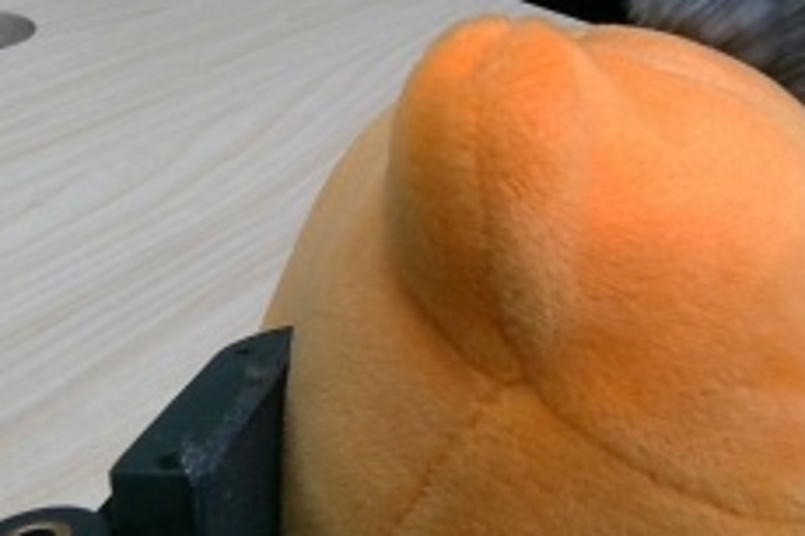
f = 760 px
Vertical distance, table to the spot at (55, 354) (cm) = 0.0
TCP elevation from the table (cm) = 8.3
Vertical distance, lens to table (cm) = 16.2
